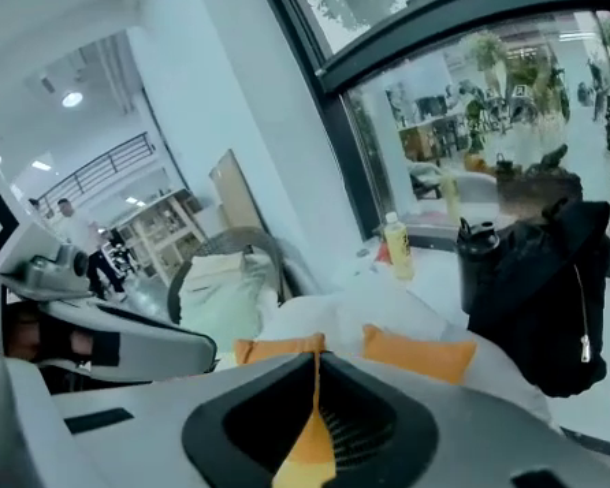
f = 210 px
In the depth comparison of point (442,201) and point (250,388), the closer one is point (250,388).
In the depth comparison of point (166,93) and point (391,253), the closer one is point (391,253).
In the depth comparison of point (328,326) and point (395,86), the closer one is point (328,326).
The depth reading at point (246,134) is sixty-five centimetres.
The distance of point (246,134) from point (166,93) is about one hundred thirty-five centimetres.
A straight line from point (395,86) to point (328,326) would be seventy-four centimetres long.
